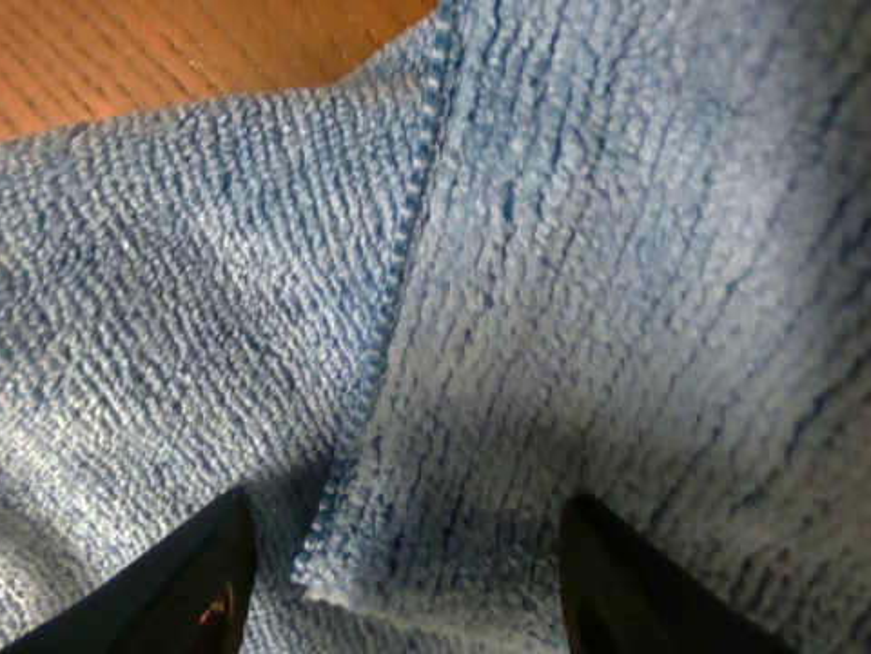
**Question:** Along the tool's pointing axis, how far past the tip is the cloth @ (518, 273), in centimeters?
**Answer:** 0.8 cm.

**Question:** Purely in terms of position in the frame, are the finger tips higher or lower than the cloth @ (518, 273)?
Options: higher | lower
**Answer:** lower

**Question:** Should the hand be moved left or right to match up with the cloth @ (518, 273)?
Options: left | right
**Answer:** right

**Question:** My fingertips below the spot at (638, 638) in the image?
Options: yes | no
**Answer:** no

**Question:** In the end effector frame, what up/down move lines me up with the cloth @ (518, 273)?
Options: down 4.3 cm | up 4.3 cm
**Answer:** up 4.3 cm

